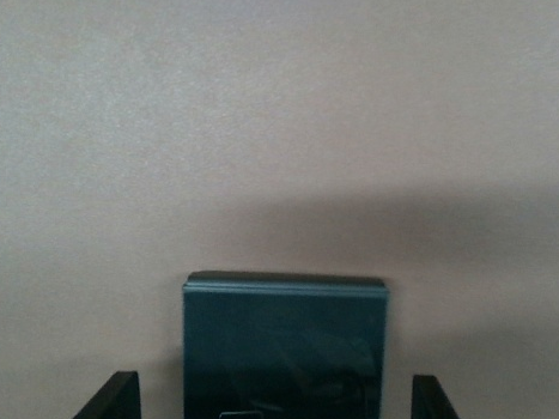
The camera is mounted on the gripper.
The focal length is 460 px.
Please give distance of the surface at (25, 236) from the surface at (553, 13). Give it in mm. A rough figure will do. Format: JSON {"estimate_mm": 212}
What depth does the camera see the surface at (340, 34) at? Give it in mm. A rough figure will do. Format: JSON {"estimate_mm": 167}
Depth reading at the surface at (346, 23)? Give it in mm. A rough figure will do. Format: JSON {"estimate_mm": 166}
Compute the depth of the surface at (25, 236) in camera coordinates. Give it in mm. A rough figure will do. Format: JSON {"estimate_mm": 180}
